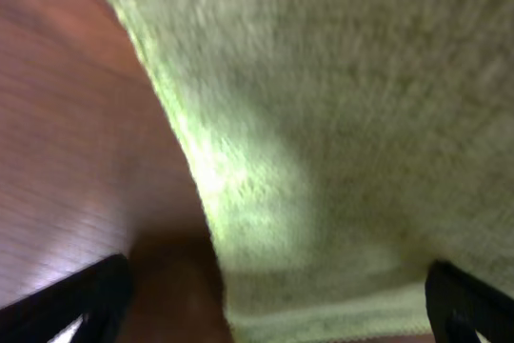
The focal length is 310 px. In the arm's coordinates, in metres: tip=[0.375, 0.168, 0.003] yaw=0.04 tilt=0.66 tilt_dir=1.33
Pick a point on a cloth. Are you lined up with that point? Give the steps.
Cloth: at (375, 115)
Going straight down, the gripper lands at: (270, 279)
Gap right in the picture ~ 0.026 m
Gap up in the picture ~ 0.049 m
Picture right, in the arm's axes = (cos(yaw), sin(yaw)) = (cos(0.04), sin(0.04)) = (0.999, 0.040)
Picture up, in the arm's axes = (-sin(yaw), cos(yaw)) = (-0.040, 0.999)
Move = gap right * picture right + gap up * picture up = 0.026 * (0.999, 0.040) + 0.049 * (-0.040, 0.999) = (0.024, 0.050) m
Target = tip + move = (0.375, 0.168) + (0.024, 0.050) = (0.399, 0.218) m
Distance to move = sqrt(0.024**2 + 0.050**2) = 0.055 m
Lined up (within 0.02 m)? 0.055 >= 0.02, so no
